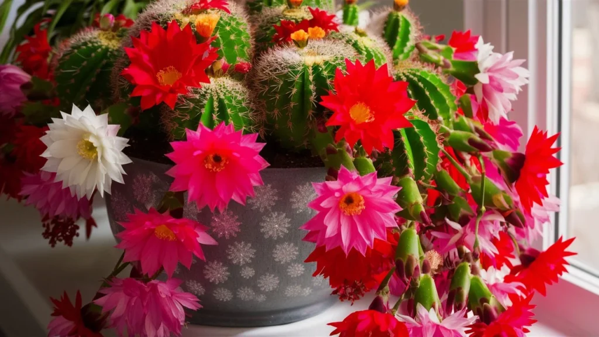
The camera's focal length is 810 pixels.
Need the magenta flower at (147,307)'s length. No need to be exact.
4 in
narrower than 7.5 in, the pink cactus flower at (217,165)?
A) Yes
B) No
A)
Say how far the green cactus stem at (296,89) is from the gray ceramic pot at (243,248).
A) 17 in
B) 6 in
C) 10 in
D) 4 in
B)
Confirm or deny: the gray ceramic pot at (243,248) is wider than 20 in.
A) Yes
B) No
B)
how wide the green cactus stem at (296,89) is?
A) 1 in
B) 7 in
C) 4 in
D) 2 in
C)
